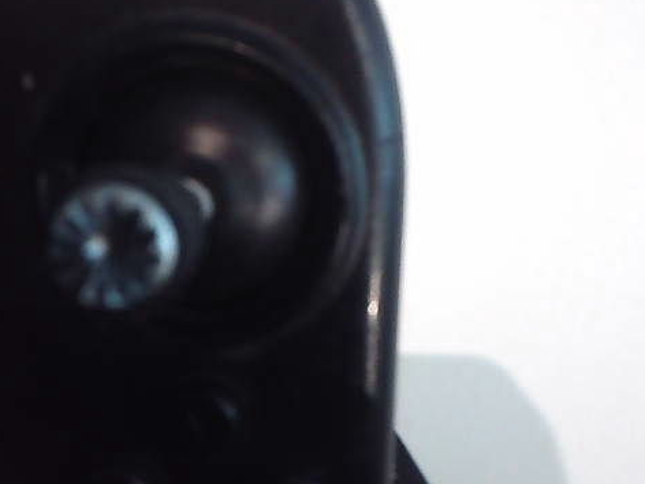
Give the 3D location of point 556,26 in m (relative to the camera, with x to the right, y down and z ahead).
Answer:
(0.035, -0.032, 0.093)

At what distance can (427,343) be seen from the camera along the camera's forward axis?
112mm

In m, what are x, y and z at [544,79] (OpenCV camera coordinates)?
(0.034, -0.025, 0.096)

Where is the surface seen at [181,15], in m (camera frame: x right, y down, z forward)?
(-0.013, -0.021, 0.055)

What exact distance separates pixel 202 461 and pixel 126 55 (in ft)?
0.14

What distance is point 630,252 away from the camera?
0.10 metres

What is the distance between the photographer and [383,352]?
6.3 cm

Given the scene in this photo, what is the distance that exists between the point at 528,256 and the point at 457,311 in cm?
1.5

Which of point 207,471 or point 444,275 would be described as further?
point 444,275

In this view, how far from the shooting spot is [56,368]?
0.06 metres

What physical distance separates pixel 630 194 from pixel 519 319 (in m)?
0.03

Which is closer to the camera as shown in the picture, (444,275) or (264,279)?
(264,279)

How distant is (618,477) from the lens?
11.9cm

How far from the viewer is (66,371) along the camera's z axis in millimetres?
64

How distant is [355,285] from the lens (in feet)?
0.20

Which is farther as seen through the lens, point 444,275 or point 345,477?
point 444,275

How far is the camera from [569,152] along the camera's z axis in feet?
0.33

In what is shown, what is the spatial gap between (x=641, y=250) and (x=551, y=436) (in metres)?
0.04

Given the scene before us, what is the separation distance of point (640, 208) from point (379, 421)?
0.06 m

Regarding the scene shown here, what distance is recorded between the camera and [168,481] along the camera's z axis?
0.07 meters
